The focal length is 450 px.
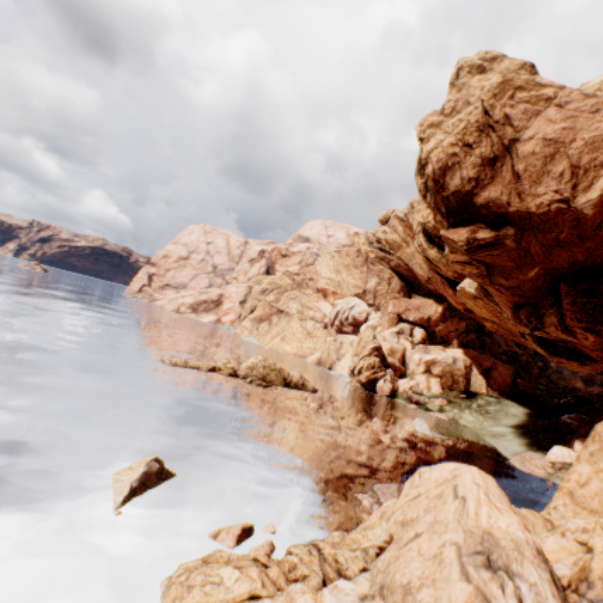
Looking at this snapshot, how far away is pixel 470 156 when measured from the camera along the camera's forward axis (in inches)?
1467

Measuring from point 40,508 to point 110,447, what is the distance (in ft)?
20.8

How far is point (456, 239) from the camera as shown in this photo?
39317mm

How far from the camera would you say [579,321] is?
38031 mm

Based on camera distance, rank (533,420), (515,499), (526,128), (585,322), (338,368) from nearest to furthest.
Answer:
(515,499) < (526,128) < (585,322) < (533,420) < (338,368)

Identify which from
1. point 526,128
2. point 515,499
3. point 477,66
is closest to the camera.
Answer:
point 515,499

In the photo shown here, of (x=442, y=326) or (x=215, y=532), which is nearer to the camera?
(x=215, y=532)

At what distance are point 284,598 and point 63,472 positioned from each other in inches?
488

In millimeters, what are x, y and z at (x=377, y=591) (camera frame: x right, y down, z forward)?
(1485, 5526, 8657)

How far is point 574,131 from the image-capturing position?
32.1 meters

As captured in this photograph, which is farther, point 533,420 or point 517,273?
point 533,420

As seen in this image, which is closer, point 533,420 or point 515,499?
point 515,499

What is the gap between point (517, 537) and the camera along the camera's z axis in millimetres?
8360

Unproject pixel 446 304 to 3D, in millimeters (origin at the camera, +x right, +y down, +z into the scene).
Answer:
(25307, 452, 76496)

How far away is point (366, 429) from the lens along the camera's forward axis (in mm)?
39383

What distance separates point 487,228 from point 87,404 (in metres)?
32.6

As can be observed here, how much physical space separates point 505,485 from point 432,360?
113ft

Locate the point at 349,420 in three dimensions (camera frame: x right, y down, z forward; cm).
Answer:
(451, 1084, 4099)

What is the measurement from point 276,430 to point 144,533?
54.7 ft

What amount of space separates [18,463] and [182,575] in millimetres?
10470

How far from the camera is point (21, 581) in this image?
12.0 metres

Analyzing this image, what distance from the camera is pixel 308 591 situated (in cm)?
950

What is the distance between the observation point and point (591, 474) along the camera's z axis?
35.2ft
